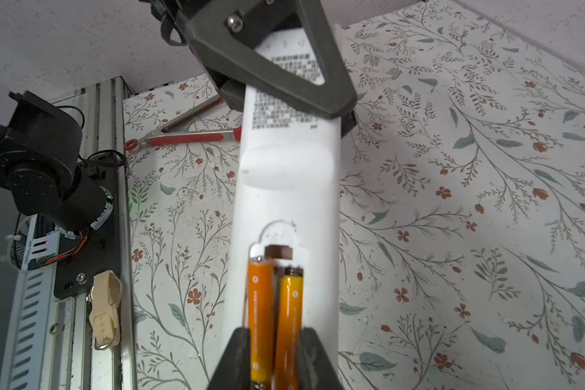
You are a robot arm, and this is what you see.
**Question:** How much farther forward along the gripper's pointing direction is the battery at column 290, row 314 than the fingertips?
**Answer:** Close to 0.8 cm.

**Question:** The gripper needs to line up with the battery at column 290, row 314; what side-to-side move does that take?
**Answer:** Should be 0.7 cm right.

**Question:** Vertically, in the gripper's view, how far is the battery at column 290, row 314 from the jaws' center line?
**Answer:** Looks like 0.3 cm up.

